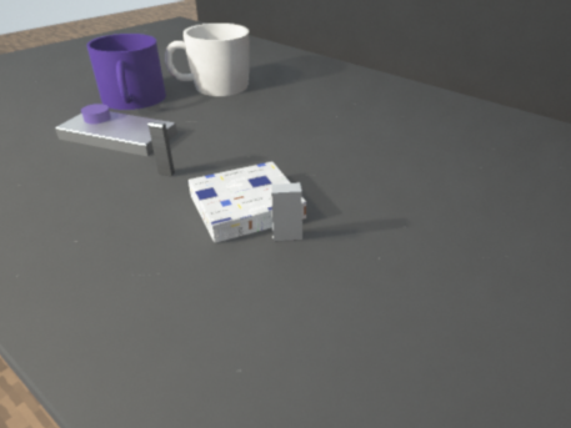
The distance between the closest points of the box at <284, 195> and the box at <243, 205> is 0.008 m.
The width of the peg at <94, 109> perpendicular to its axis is 0.033 m.
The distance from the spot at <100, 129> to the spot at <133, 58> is 0.119 m.
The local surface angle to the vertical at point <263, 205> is 88°.
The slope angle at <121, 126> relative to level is 0°.
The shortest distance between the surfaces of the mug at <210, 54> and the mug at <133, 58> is 0.008 m.
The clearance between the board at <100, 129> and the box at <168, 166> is 0.043 m.
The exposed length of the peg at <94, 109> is 0.013 m.
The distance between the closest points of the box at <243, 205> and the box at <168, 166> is 0.050 m.
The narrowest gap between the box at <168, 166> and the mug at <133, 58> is 0.156 m.
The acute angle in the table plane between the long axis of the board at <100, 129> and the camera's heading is 67°.
